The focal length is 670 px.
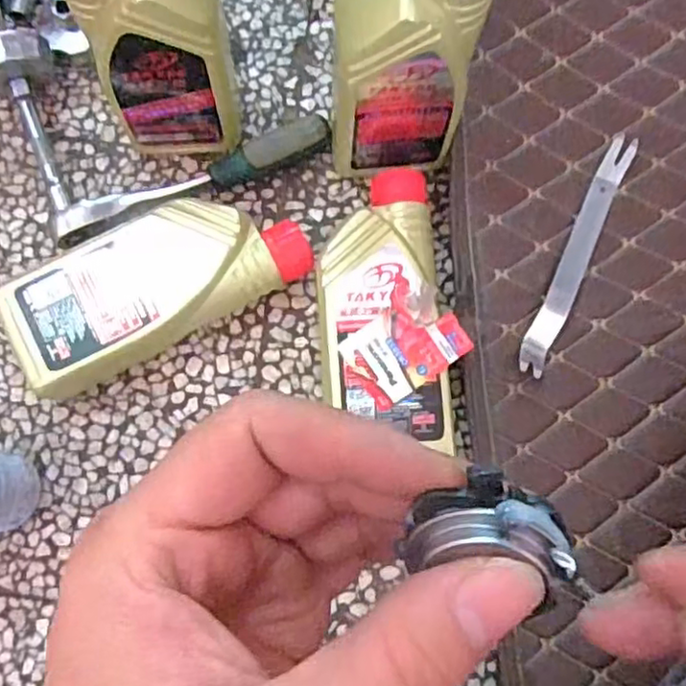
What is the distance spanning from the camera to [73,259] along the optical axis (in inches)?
20.26

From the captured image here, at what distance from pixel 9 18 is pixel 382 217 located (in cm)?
40.8

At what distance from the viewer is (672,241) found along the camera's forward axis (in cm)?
59.4

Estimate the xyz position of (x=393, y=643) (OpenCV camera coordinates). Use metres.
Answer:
(0.009, 0.055, 0.124)

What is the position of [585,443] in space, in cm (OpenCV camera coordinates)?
(19.7, 8.2, 55.7)

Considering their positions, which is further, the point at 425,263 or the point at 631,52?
the point at 631,52

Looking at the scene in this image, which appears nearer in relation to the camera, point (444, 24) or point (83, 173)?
point (444, 24)

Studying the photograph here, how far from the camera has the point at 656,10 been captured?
63.1 centimetres

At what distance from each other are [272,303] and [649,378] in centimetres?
32.1

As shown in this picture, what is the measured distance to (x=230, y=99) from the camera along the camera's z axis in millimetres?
531

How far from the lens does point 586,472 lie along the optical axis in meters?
0.552

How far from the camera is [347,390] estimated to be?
501mm

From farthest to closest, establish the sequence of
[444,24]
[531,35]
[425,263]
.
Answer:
[531,35], [425,263], [444,24]

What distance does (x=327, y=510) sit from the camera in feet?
0.524

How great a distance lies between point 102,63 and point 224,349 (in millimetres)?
238

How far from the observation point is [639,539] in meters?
0.542

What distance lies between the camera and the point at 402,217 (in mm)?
546

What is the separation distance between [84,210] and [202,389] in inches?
7.10

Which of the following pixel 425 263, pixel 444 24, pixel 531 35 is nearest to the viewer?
pixel 444 24

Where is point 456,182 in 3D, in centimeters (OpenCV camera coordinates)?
(9.5, -13.5, 57.2)

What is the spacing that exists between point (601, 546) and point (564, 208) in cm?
28.2

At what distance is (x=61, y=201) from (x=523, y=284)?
397 mm

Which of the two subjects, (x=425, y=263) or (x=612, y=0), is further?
(x=612, y=0)
